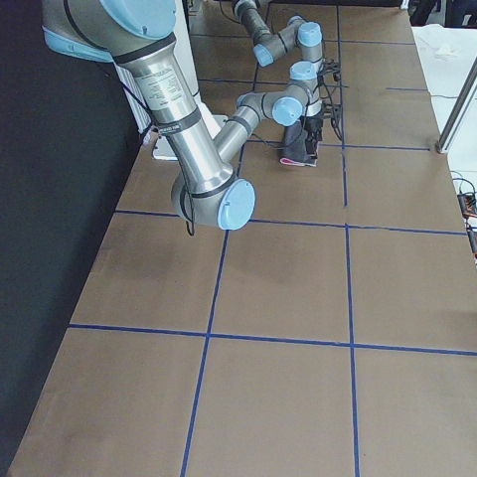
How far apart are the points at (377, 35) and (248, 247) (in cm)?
150.5
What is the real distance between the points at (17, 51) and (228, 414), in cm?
99.4
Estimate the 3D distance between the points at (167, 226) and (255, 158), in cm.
43.7
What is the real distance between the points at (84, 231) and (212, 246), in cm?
46.2
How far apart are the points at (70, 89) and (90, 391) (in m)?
0.848
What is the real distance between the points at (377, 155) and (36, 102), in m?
1.130
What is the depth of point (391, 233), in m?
1.229
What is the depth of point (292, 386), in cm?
95.2
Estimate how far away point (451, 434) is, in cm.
88.6
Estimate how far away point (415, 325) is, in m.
1.046
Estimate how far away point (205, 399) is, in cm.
93.1
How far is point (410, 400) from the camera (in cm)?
93.0
